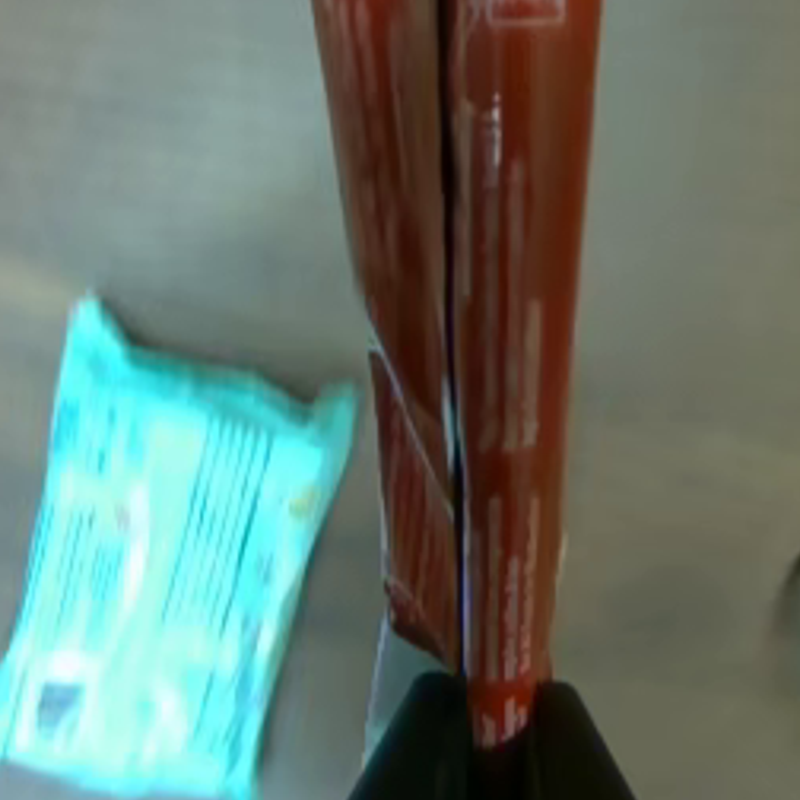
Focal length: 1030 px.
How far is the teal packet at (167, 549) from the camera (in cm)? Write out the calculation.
Real size ≈ 12.3 cm
Edge pixels: (107, 792), (213, 370)
Apparent size = √((213 - 107)² + (792 - 370)²) = 435 px
Depth = focal length · real size / apparent size = 1030 · 12.3 / 435 = 29.1 cm
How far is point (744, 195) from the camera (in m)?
0.311
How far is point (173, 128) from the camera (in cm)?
28.0
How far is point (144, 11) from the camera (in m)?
0.275
